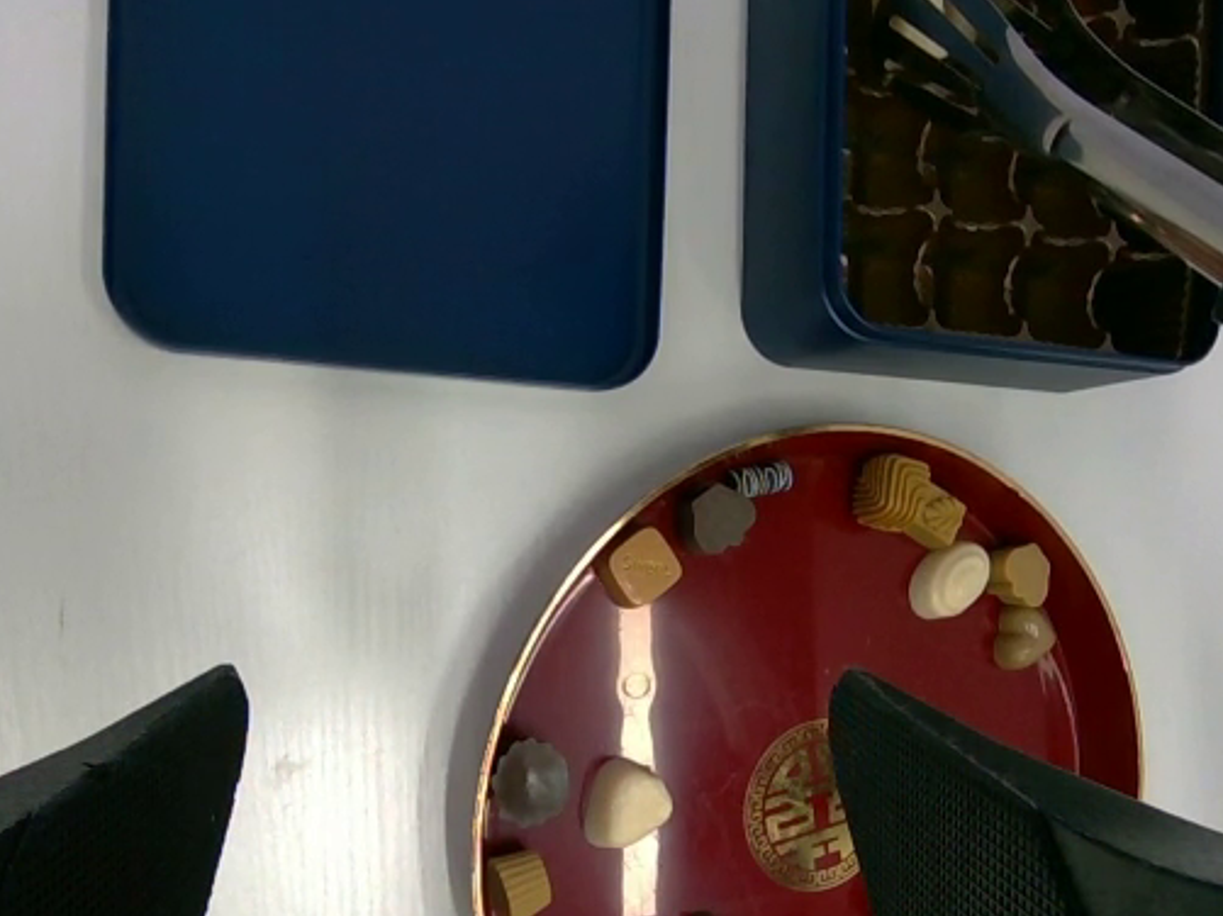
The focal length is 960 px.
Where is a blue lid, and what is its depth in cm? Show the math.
Location: (369, 179)
Opposite edges: (105, 188), (661, 188)
Size in the image = 661 - 105 = 556 px
Real size: about 19.2 cm
Depth = focal length * real size / size in the image = 960 * 19.2 / 556 = 33.2 cm
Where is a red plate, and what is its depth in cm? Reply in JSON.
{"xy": [705, 685], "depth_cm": 36.9}
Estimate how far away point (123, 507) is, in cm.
30.4
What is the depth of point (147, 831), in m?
0.113
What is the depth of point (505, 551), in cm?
34.5
